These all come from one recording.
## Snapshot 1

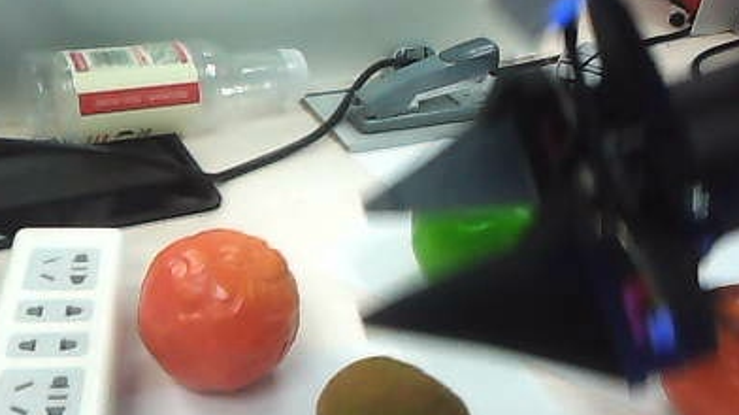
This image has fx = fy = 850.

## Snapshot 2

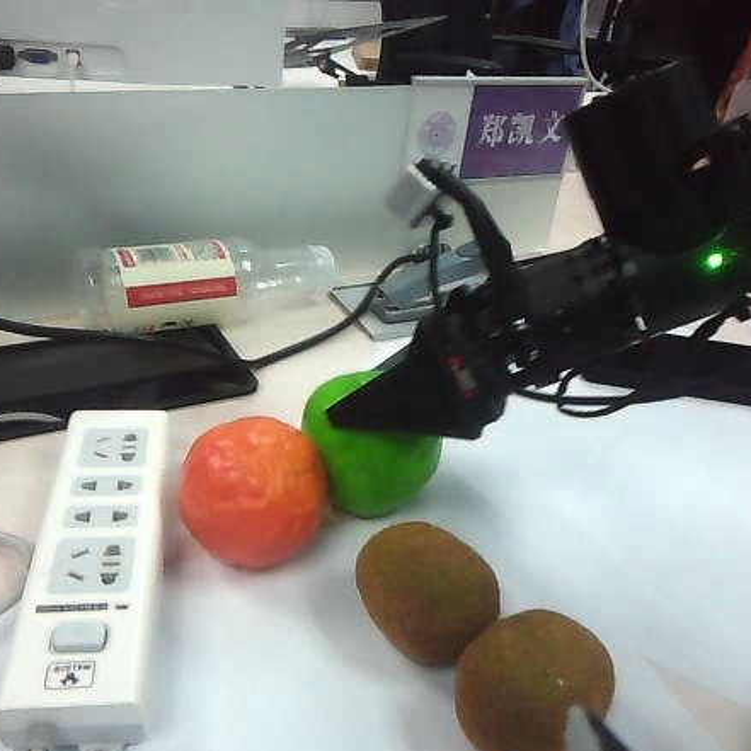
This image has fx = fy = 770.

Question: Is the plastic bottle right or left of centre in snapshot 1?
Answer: left

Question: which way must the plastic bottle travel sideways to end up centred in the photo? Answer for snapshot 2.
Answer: right

